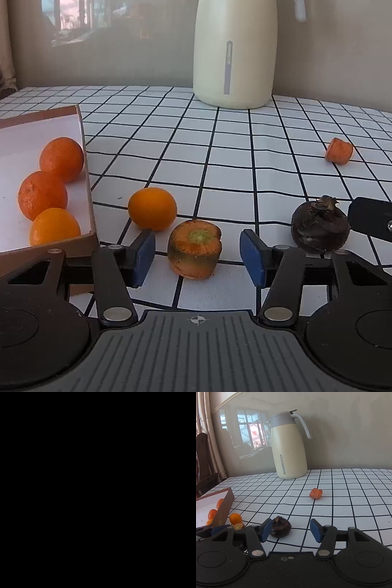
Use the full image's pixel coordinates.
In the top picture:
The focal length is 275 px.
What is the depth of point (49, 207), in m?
0.168
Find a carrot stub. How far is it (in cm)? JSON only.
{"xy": [195, 253], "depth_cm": 13.9}
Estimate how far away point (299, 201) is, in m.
0.223
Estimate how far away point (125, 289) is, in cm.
7.1
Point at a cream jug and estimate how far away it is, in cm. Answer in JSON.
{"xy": [235, 25], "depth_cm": 34.4}
